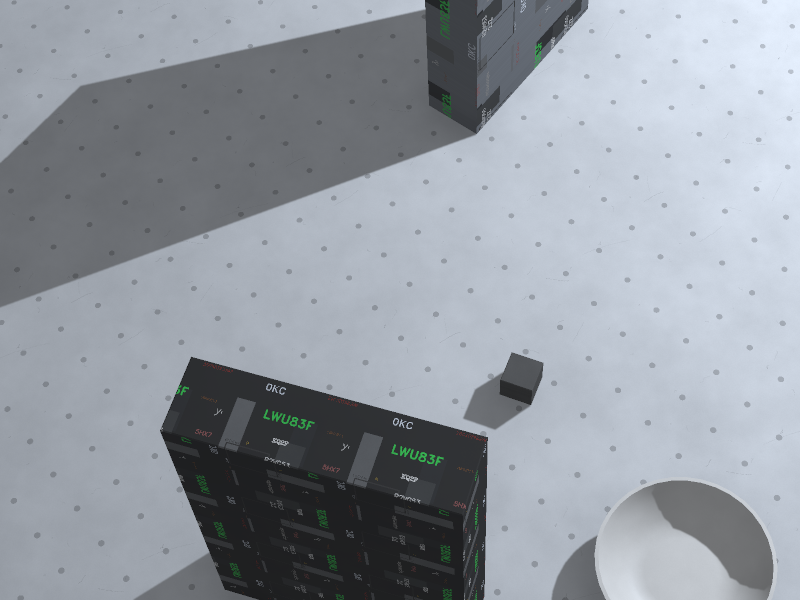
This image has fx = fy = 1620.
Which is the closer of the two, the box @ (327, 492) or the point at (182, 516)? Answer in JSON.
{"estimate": "box @ (327, 492)"}
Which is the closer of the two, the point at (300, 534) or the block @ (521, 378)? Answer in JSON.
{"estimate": "point at (300, 534)"}
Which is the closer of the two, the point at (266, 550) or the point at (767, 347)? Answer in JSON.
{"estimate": "point at (266, 550)"}
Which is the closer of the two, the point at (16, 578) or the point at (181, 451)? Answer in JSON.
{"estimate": "point at (181, 451)"}
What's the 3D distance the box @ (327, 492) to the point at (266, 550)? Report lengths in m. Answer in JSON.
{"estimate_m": 0.16}
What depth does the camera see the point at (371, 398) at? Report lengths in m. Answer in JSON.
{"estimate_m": 1.38}
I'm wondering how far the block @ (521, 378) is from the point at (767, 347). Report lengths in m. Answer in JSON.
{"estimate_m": 0.22}
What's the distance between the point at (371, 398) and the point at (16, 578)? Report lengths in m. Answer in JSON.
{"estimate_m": 0.33}
